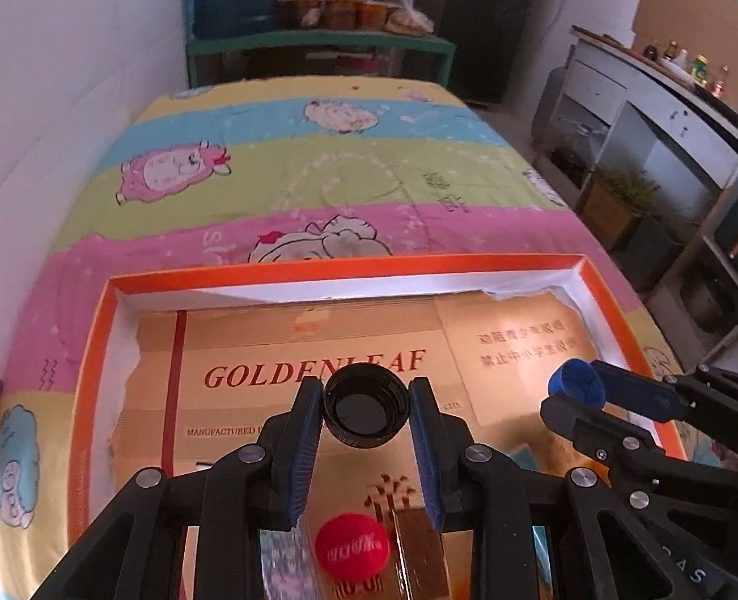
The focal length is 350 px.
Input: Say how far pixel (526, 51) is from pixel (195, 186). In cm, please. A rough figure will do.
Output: 236 centimetres
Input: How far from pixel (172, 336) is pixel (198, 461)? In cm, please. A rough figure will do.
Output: 7 centimetres
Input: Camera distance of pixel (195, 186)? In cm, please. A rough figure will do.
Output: 26 centimetres
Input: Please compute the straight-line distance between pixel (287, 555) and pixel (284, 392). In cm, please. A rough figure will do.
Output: 8 centimetres
